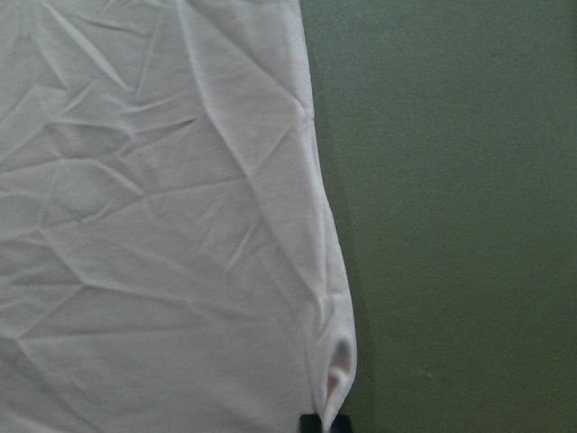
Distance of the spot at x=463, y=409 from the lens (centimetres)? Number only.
15.0
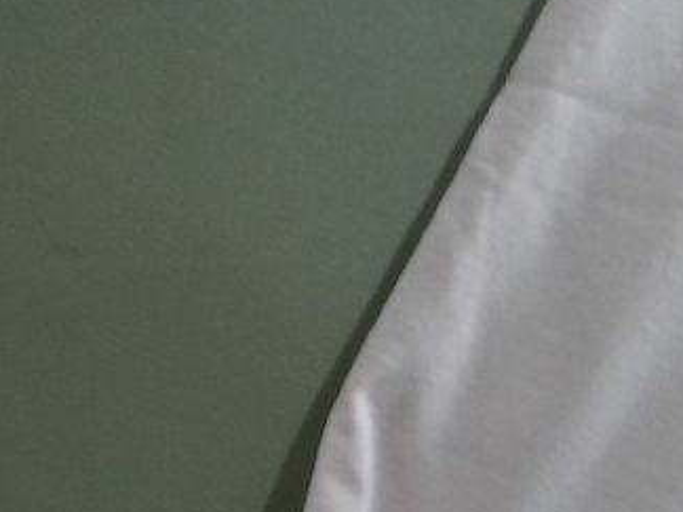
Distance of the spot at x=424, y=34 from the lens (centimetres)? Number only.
16.2
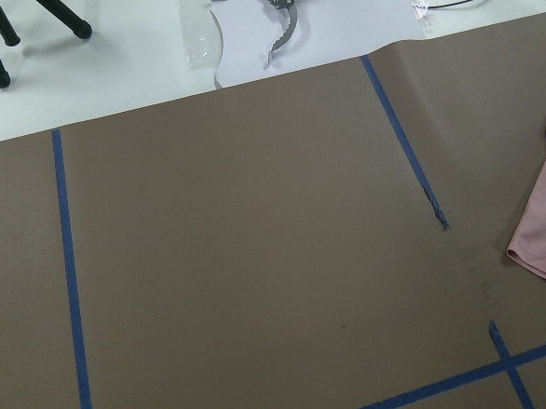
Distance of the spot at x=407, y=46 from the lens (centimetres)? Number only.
57.8
